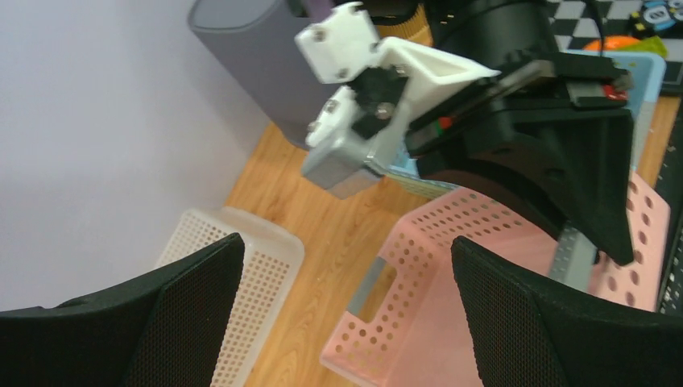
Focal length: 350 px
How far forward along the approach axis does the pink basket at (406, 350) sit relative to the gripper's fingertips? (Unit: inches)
Approx. 1.9 in.
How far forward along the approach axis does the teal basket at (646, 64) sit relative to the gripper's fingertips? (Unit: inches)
Approx. 11.4 in.
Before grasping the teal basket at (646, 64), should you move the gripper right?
Yes.
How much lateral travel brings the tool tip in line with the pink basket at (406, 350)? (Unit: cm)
Right: 7.1 cm.
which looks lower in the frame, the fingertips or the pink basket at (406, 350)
The pink basket at (406, 350).
